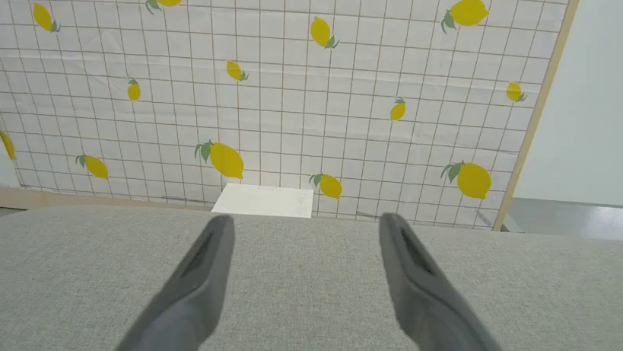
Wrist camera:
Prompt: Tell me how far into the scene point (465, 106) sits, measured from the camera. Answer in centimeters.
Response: 83 cm, roughly.

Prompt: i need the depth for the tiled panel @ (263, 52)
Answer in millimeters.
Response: Looks like 801 mm.

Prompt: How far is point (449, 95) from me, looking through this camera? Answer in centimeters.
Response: It's 82 cm away.

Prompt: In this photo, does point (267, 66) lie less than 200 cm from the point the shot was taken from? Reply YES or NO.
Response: YES

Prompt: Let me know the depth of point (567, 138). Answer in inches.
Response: Around 41 in.

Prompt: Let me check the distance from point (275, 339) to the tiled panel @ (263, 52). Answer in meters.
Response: Close to 0.67 m.

